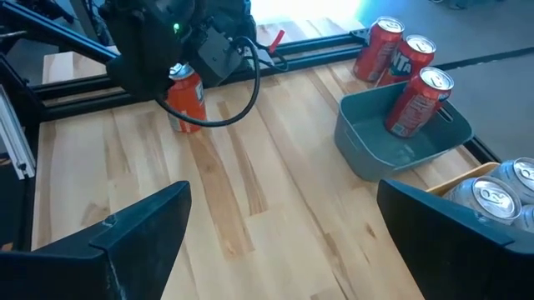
To grasp the red soda can @ (423, 97), what opening width is needed in meters? Use a full sentence. Side to side, the width of the red soda can @ (423, 97) is about 0.06m.
Could you check which is nearer to the camera, the red soda can @ (423, 97) or the silver can @ (482, 192)? Use a full sentence. Between the silver can @ (482, 192) and the red soda can @ (423, 97), the nearer to the camera turns out to be the silver can.
